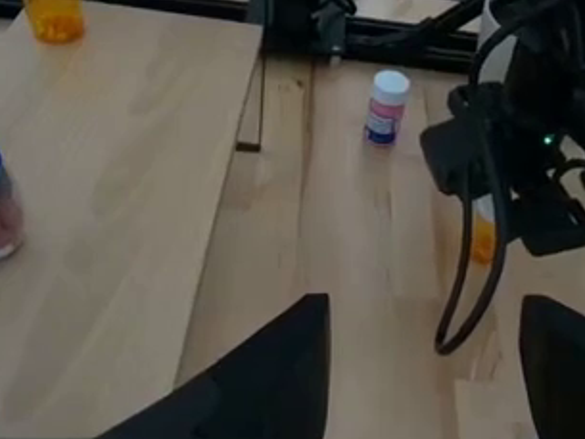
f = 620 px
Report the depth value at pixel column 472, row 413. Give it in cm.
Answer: approx. 49 cm
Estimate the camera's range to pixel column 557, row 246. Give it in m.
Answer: approx. 0.45 m
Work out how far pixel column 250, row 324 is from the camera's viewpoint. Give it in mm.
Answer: approx. 531 mm
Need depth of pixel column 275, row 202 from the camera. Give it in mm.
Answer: approx. 625 mm
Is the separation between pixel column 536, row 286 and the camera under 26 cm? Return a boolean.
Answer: false
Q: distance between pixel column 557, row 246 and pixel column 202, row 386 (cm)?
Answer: approx. 43 cm
